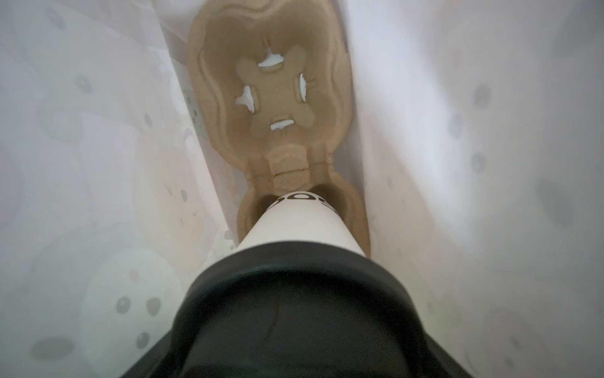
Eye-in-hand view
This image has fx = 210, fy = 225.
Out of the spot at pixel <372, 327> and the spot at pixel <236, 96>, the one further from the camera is the spot at pixel <236, 96>.
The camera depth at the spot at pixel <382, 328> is 6.5 centimeters.
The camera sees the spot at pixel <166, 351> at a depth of 6.1 centimeters.
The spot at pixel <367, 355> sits 5.5 centimeters from the camera.
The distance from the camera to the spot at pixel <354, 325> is 6.0 centimeters.
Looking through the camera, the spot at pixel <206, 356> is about 5.4 centimeters away.
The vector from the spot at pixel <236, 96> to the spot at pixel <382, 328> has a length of 15.8 centimeters.
